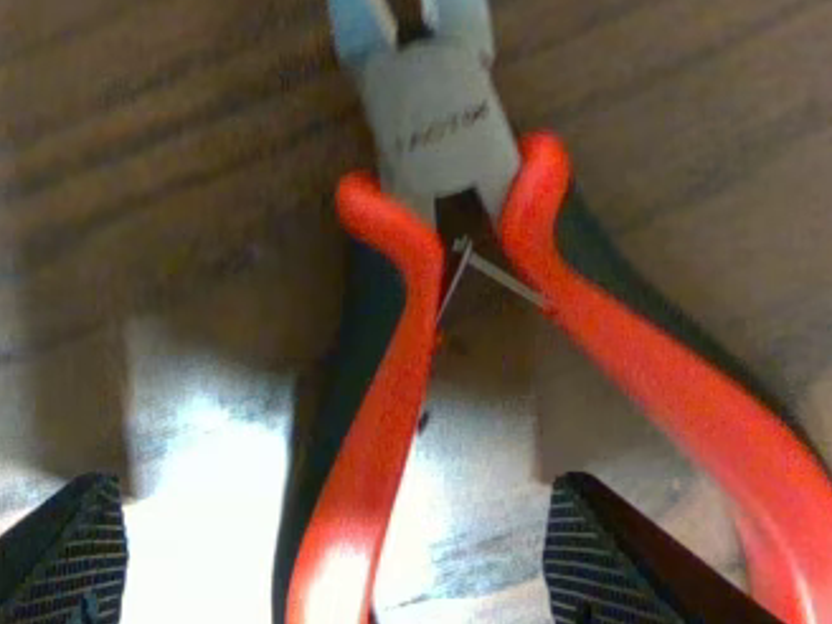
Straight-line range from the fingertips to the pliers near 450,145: 5 centimeters.
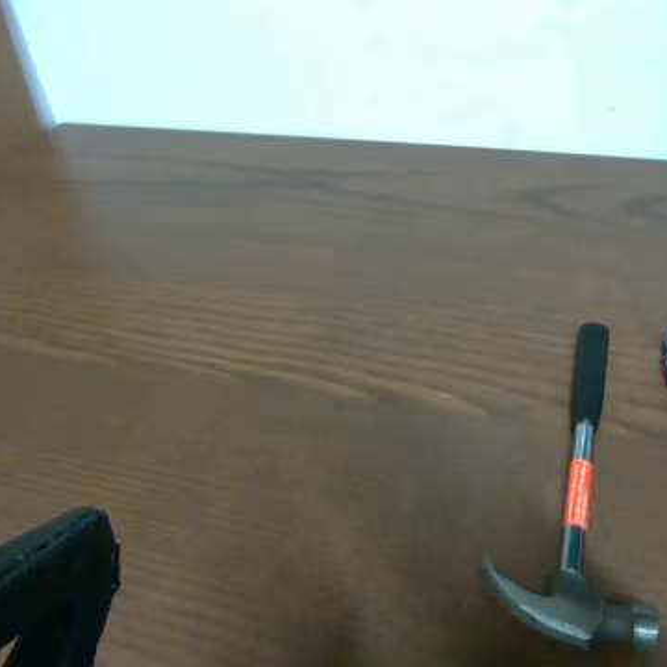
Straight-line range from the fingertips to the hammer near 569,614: 14 centimeters.
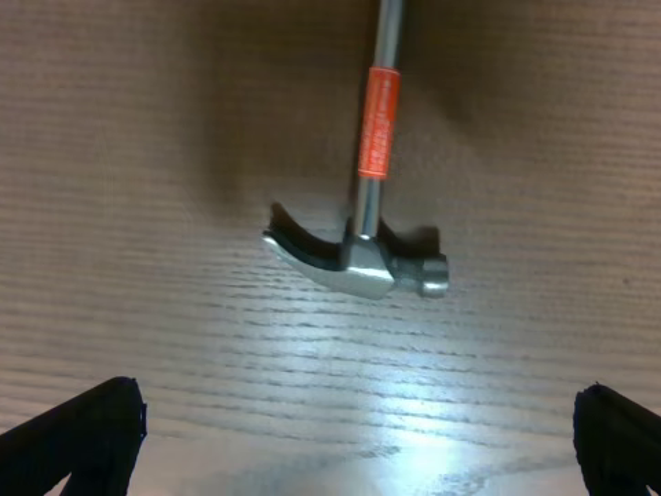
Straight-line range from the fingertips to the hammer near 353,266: 7 centimeters.
